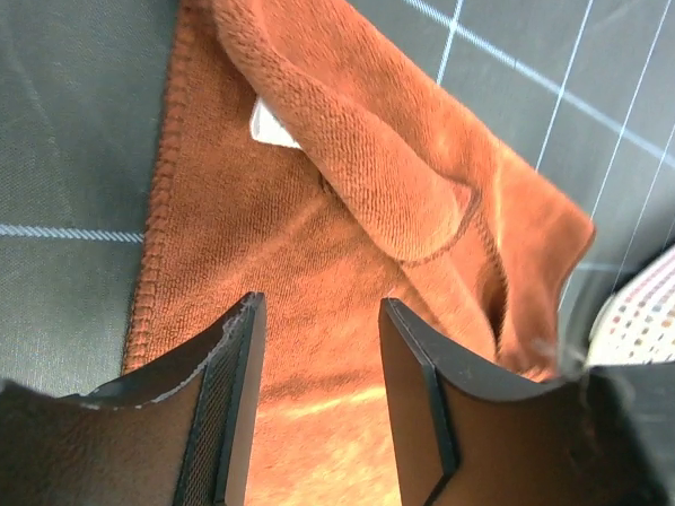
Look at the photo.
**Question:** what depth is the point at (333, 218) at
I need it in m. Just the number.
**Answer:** 0.187

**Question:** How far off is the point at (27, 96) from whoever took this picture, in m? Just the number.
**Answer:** 0.114

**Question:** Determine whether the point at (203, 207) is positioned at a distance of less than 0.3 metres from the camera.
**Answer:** Yes

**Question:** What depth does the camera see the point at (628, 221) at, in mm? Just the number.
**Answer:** 400

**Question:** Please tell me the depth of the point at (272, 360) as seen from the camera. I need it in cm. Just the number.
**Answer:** 19.0

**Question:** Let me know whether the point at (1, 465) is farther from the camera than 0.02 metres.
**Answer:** Yes

